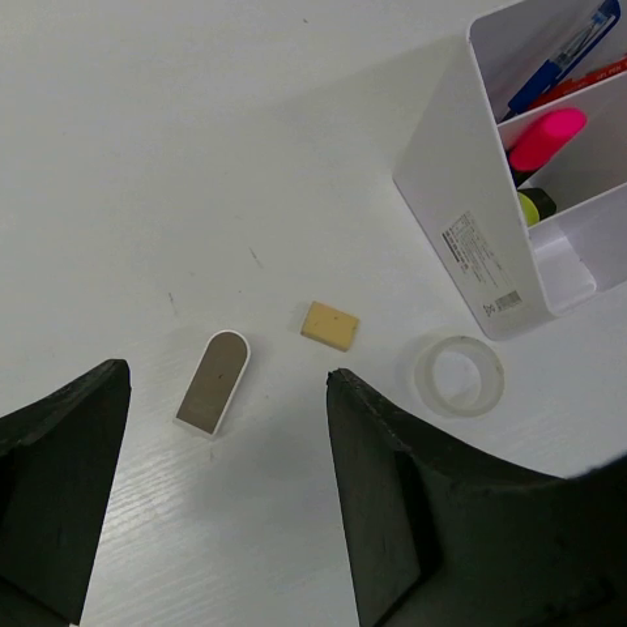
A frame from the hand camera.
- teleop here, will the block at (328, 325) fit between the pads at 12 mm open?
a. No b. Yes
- a
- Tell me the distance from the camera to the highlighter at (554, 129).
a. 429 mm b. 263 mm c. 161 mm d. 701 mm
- b
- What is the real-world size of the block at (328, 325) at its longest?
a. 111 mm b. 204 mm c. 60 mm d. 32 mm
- d
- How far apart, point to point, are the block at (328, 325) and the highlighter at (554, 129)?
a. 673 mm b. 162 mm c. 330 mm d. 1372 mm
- b
